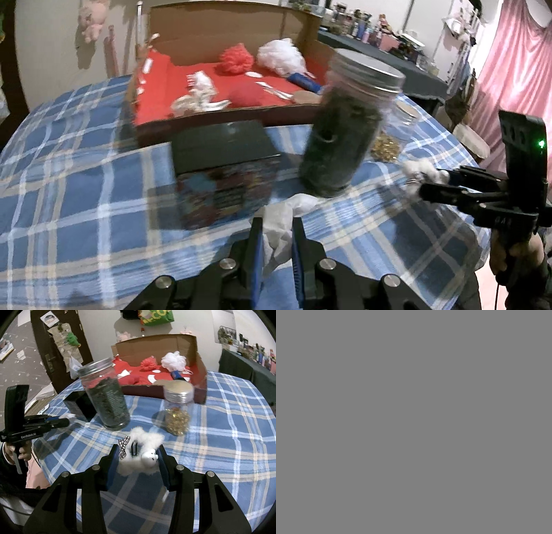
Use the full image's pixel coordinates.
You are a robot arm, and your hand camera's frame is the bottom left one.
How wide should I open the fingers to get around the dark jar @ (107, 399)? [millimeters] It measures about 54 millimeters.
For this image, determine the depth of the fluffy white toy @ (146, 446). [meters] It's 0.109 meters away.
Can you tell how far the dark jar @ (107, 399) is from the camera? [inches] Estimated at 6.1 inches.
